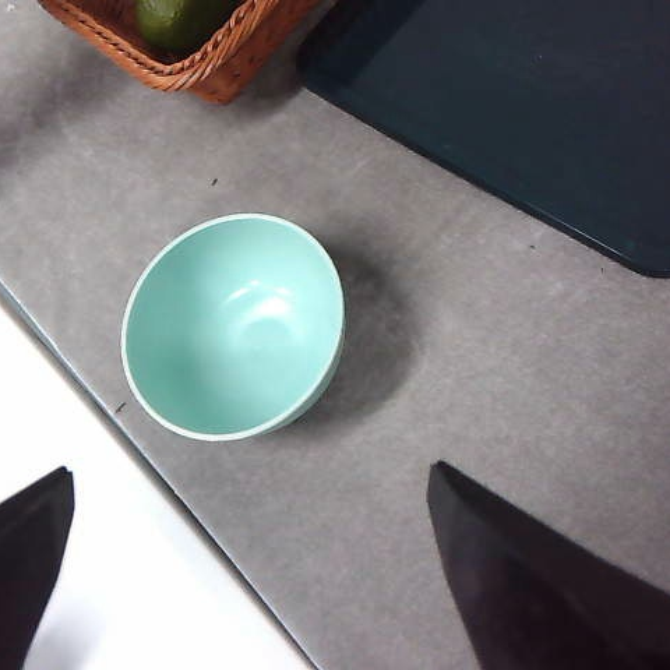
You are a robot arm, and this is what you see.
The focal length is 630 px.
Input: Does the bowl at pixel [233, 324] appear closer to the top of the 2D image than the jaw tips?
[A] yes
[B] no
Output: A
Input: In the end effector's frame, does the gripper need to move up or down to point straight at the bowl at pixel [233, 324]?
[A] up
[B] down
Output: B
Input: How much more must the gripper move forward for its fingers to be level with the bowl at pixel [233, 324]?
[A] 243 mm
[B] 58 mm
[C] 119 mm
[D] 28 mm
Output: A
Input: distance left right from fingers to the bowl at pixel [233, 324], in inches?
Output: 0.4 in to the left
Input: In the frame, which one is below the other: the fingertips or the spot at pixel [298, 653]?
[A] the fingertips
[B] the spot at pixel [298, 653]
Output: B
